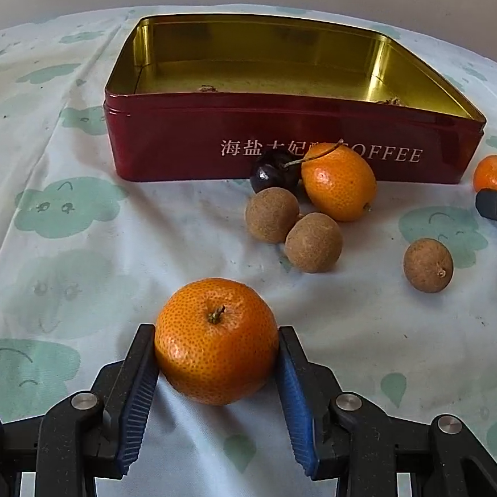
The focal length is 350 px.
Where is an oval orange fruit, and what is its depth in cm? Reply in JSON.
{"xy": [217, 335], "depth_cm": 9.7}
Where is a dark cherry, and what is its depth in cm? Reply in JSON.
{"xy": [271, 172], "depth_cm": 16.2}
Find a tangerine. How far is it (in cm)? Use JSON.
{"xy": [496, 172], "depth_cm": 17.2}
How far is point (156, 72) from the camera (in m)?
0.284
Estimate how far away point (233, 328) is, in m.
0.098
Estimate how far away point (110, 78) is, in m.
0.166
